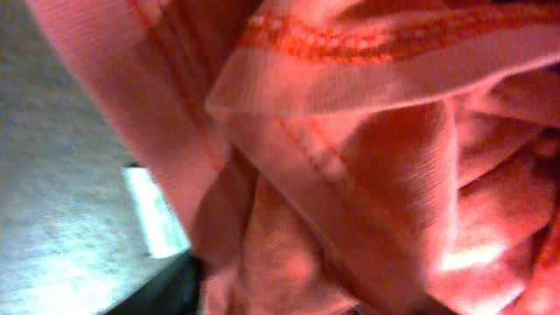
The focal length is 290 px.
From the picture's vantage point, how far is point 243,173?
0.081 metres

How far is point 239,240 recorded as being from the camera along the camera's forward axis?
8.6 cm

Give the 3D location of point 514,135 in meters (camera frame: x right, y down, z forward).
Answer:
(0.073, -0.007, 0.088)

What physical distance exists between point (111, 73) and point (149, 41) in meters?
0.012

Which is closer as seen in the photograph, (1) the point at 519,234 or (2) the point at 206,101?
(2) the point at 206,101

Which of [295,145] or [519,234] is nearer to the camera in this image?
[295,145]

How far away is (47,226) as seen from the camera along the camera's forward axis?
8.2cm

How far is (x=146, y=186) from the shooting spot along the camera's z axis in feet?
0.274

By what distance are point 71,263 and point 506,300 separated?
0.517 ft

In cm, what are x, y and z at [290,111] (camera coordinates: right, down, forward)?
(0.2, -1.1, 6.8)

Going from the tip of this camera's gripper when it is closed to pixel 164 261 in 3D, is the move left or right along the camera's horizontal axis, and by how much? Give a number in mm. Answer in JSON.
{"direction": "left", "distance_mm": 39}

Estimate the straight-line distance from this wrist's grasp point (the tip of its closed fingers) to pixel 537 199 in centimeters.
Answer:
9.1

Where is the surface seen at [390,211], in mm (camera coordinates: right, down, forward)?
(30, 15, 78)

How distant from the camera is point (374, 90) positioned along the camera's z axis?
0.068 m

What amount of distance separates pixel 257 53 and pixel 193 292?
2.76 inches

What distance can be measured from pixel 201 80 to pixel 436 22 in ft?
0.191

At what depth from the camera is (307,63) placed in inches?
2.66

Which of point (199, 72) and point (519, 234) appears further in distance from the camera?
point (519, 234)

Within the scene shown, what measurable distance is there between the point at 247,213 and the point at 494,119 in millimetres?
80

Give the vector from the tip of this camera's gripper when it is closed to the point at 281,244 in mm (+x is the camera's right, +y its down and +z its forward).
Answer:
(1, -9, -14)

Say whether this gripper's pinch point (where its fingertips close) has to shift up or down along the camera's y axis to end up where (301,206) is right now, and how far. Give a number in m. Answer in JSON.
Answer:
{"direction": "up", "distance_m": 0.021}

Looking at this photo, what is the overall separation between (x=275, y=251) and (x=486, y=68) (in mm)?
72

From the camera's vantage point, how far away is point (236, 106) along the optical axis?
6.9 centimetres

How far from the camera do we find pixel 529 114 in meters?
0.083

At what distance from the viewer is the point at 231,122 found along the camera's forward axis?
0.073 meters
